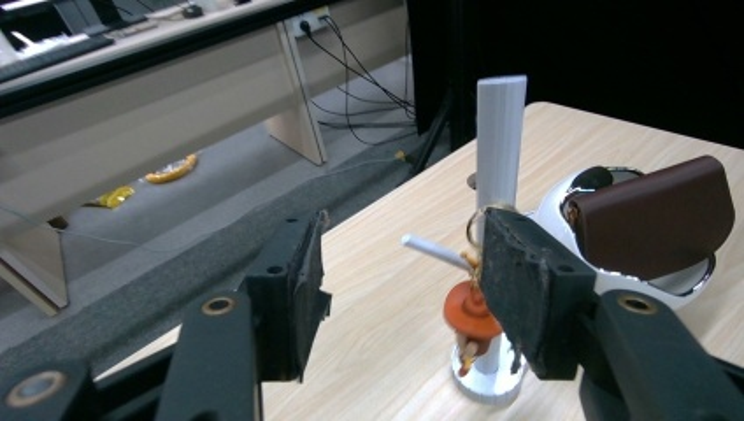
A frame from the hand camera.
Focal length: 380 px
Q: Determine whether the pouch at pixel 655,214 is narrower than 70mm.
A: no
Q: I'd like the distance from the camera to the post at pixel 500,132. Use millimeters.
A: 167mm
